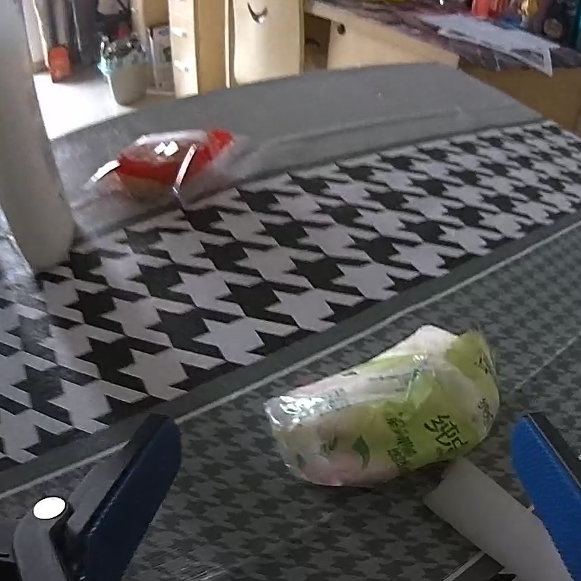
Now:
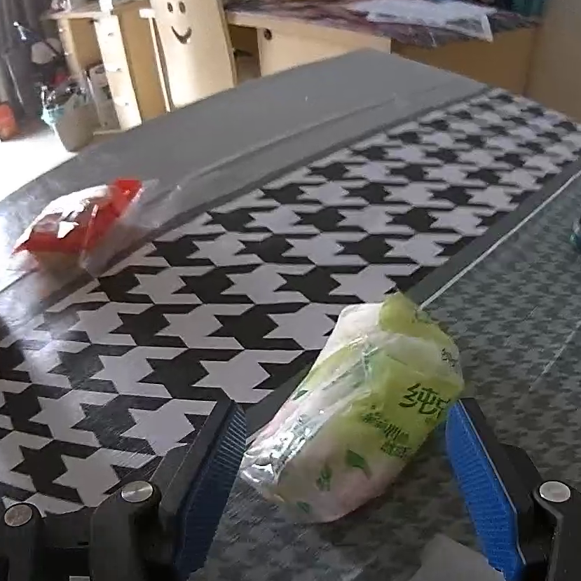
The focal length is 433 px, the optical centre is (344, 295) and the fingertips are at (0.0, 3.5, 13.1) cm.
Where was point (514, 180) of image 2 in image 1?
[553, 201]
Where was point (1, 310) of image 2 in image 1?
[80, 221]
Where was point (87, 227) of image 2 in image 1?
[183, 163]
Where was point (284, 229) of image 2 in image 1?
[355, 201]
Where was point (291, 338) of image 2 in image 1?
[355, 287]
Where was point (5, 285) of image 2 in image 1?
[85, 201]
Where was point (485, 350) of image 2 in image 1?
[511, 327]
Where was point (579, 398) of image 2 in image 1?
out of view
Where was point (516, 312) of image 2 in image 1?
[539, 304]
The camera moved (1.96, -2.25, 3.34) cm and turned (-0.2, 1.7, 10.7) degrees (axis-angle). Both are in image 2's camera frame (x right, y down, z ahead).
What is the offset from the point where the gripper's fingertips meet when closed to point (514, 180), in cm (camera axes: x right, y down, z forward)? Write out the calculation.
Match in image 1: (553, 201)
Lens distortion: too large to triangulate
Depth ≈ 25.9 cm
Right of the camera ≈ 11.1 cm
Down from the camera ≈ -7.5 cm
Offset = (right, down, depth) − fingertips = (11.1, -7.5, 25.9) − (0.0, 3.5, 13.1) = (11.1, -11.0, 12.8) cm
Between the fingers? no
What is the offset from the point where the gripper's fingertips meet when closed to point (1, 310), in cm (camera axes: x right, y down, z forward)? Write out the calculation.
Match in image 1: (80, 221)
Lens distortion: too large to triangulate
Depth ≈ 18.4 cm
Right of the camera ≈ -19.0 cm
Down from the camera ≈ 0.8 cm
Offset = (right, down, depth) − fingertips = (-19.0, 0.8, 18.4) − (0.0, 3.5, 13.1) = (-19.0, -2.7, 5.3) cm
Between the fingers? no
